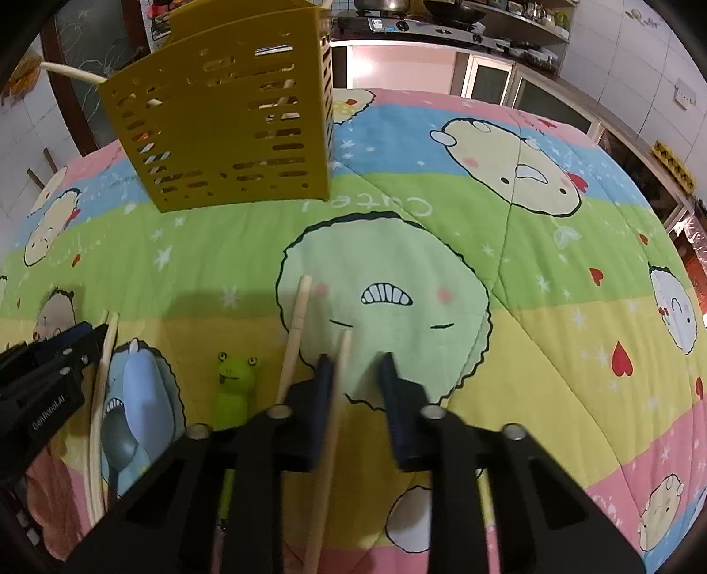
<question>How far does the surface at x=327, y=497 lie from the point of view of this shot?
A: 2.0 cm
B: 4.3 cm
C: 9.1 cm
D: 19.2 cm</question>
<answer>C</answer>
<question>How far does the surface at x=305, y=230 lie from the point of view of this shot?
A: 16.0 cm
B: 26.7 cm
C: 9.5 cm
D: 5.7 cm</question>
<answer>A</answer>
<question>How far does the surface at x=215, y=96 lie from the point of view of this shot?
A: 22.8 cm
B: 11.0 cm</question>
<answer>B</answer>
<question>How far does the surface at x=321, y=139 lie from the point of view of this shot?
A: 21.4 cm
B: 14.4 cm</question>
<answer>B</answer>
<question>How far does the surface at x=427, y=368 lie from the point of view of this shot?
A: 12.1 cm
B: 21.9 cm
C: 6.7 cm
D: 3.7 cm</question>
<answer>A</answer>
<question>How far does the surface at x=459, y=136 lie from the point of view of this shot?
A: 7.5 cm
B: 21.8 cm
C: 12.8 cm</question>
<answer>B</answer>
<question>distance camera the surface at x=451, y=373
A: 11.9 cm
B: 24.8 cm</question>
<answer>A</answer>
